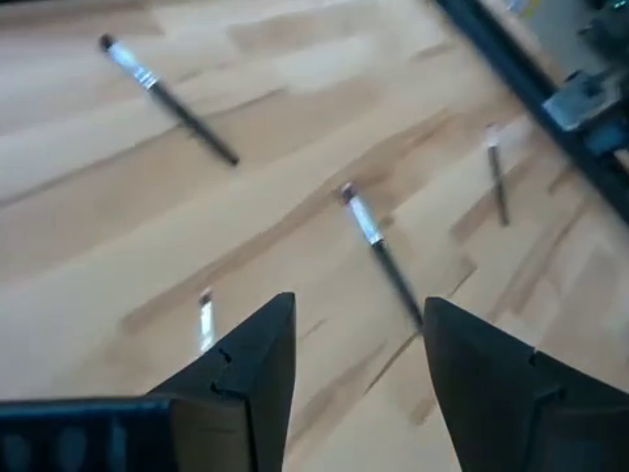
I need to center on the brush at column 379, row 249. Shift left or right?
Easy: right.
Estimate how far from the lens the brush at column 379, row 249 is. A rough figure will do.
I'd estimate 0.34 meters.
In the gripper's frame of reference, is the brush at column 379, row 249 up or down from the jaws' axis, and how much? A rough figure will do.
You'd move 0.07 meters down.
